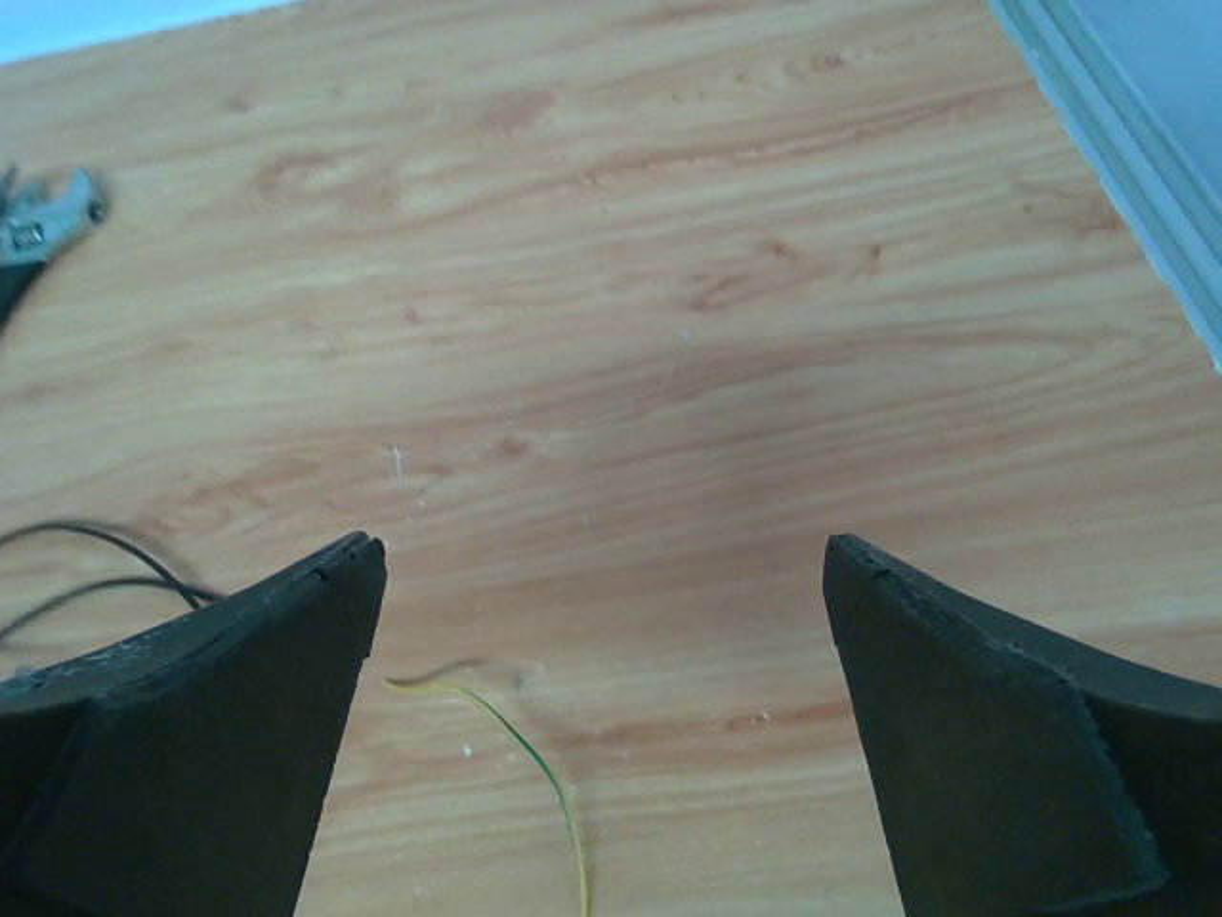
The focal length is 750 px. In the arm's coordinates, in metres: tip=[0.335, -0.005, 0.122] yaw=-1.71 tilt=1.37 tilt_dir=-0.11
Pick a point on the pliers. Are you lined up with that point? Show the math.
Pliers: pixel (41, 224)
Spot straight below the gripper: (627, 671)
Gap right in the picture ~ -0.290 m
Gap up in the picture ~ 0.220 m
Picture right, in the arm's axes = (cos(yaw), sin(yaw)) = (cos(-1.71), sin(-1.71)) = (-0.139, -0.990)
Picture up, in the arm's axes = (-sin(yaw), cos(yaw)) = (0.990, -0.139)
Move = gap right * picture right + gap up * picture up = -0.290 * (-0.139, -0.990) + 0.220 * (0.990, -0.139) = (0.258, 0.257) m
Goal = tip + move = (0.335, -0.005) + (0.258, 0.257) = (0.593, 0.252) m
Length of the move = sqrt(0.258**2 + 0.257**2) = 0.364 m
Lined up (within 0.02 m)? 0.364 >= 0.02, so no
